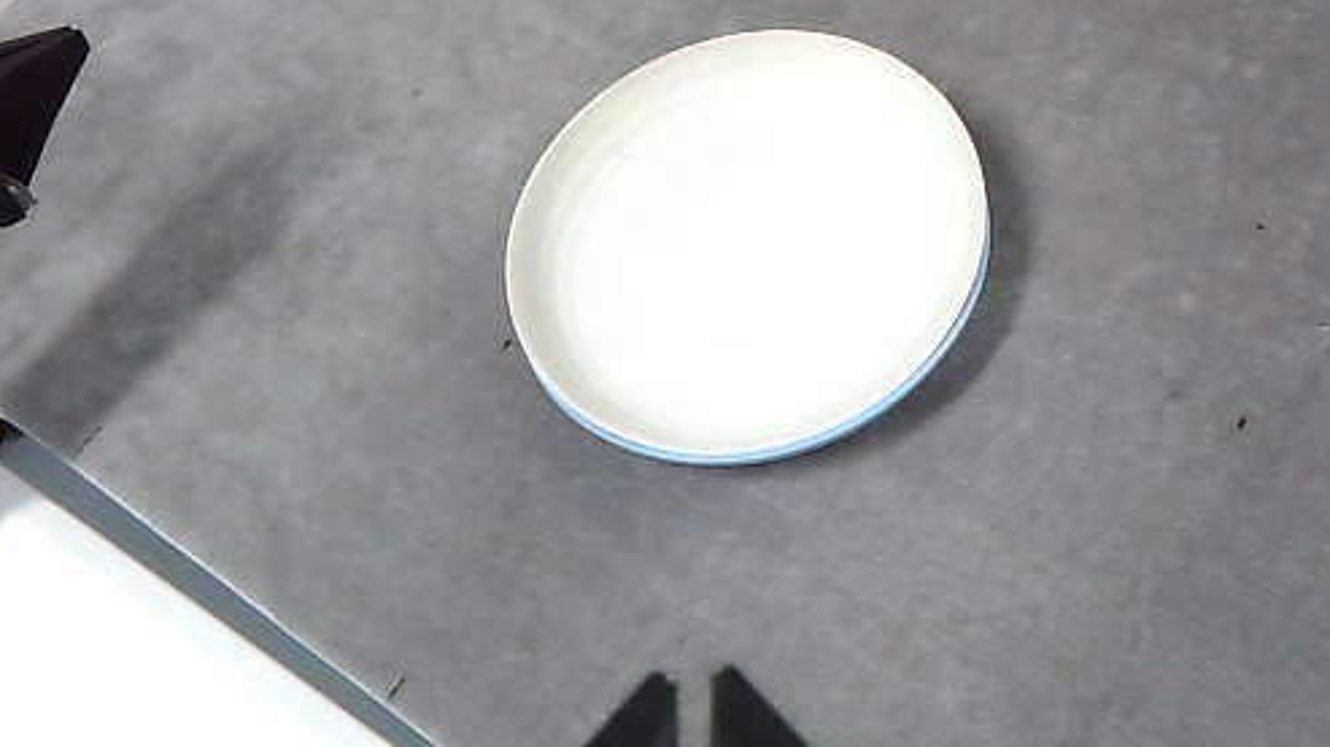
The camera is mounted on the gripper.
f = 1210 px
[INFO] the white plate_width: 20.0 cm
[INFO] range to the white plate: 52.0 cm
